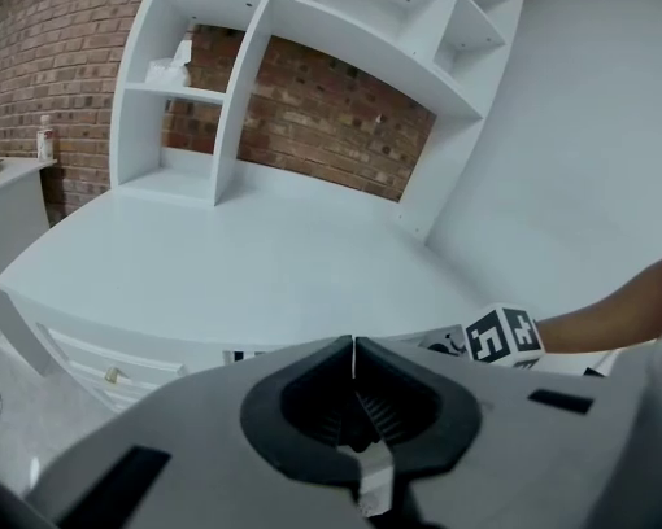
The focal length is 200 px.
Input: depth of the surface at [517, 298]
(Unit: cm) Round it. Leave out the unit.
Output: 60
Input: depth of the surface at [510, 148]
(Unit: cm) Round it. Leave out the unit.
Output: 58
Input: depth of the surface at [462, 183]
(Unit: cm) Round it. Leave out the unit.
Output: 84
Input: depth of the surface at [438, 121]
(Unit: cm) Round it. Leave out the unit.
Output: 62
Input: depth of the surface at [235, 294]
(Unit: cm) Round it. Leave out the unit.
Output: 27
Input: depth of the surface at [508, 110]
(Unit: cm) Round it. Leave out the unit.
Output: 55
